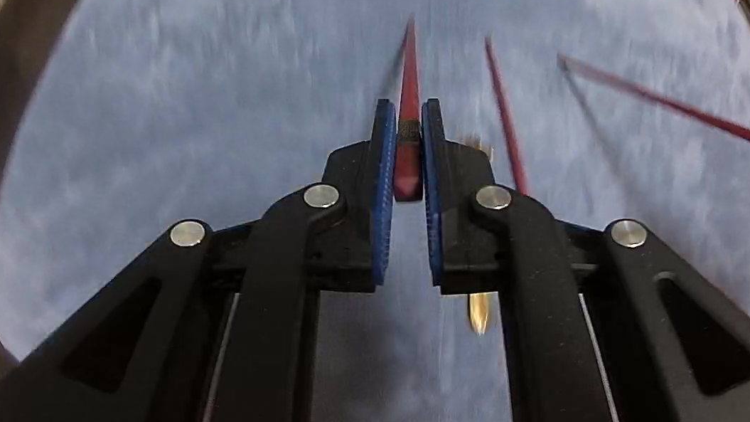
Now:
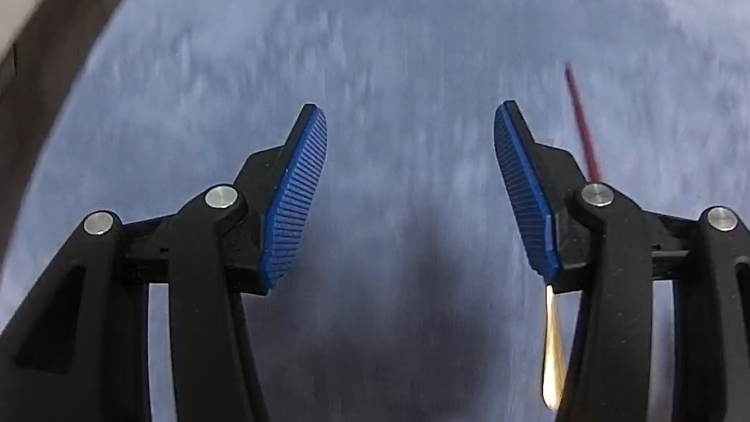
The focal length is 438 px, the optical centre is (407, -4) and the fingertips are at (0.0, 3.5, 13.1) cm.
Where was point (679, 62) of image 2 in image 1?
[591, 41]
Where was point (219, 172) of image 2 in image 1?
[189, 126]
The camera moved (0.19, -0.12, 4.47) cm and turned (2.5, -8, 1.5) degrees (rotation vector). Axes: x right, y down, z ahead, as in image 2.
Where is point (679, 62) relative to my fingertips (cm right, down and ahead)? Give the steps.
Same point in image 1: (591, 41)
Lens distortion: too large to triangulate
Depth ≈ 28.4 cm
Right of the camera ≈ 20.6 cm
Down from the camera ≈ 5.0 cm
Offset = (right, down, depth) − fingertips = (20.6, 5.0, 28.4) − (0.0, 3.5, 13.1) = (20.6, 1.5, 15.3) cm
Would closing now pinch that exact spot? no
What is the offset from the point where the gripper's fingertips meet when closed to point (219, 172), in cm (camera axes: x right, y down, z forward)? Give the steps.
Same point in image 1: (189, 126)
Lens distortion: too large to triangulate
Depth ≈ 21.0 cm
Right of the camera ≈ -10.3 cm
Down from the camera ≈ 9.6 cm
Offset = (right, down, depth) − fingertips = (-10.3, 9.6, 21.0) − (0.0, 3.5, 13.1) = (-10.3, 6.1, 7.9) cm
Would closing now pinch that exact spot? no
